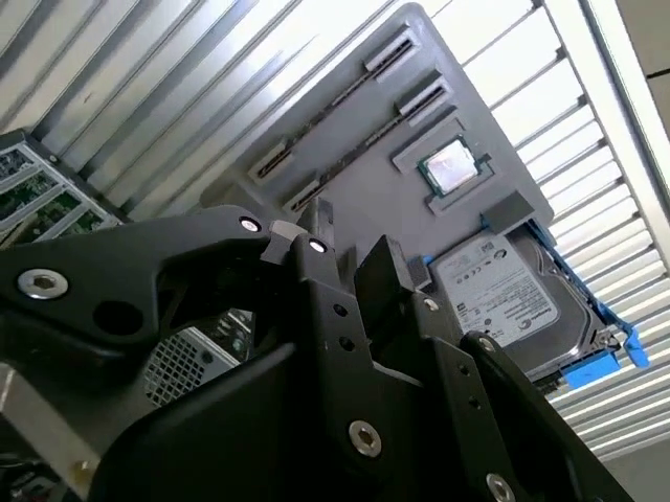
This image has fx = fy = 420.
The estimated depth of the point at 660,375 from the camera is 0.439 meters.
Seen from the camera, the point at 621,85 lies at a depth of 0.292 meters.
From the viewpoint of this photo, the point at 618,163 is 0.323 meters away.
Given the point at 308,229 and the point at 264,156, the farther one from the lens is the point at 264,156.
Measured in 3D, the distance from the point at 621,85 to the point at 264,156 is 0.262 meters.
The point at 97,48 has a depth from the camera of 0.282 meters.
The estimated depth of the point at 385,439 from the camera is 0.064 meters.
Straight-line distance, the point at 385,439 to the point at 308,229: 0.079 meters.
